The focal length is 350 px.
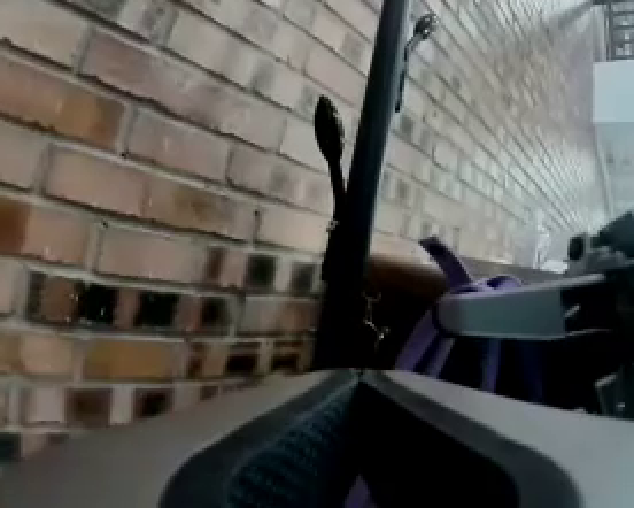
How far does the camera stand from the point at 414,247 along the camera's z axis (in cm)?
71.1

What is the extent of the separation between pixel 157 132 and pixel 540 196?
5.061ft

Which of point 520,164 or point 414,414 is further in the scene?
point 520,164

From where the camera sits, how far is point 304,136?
0.475 meters

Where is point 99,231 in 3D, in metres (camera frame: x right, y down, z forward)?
(-0.225, -0.018, 0.337)

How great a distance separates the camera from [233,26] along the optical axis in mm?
371

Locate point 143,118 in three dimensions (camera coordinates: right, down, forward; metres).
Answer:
(-0.188, -0.139, 0.338)

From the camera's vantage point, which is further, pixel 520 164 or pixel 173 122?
pixel 520 164

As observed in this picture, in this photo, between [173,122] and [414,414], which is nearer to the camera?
[414,414]

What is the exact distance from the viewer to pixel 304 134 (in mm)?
474

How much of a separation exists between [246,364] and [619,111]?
3603mm

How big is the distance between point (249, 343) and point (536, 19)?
1.637 meters

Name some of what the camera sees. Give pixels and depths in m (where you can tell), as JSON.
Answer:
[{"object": "pole", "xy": [373, 139], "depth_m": 0.232}, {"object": "thin purple strap", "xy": [426, 341]}]

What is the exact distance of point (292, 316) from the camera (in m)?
0.527

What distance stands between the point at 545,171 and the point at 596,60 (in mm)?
2528

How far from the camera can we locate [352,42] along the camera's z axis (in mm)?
494

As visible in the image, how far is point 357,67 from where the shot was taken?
511 millimetres

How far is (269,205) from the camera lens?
46.3 centimetres
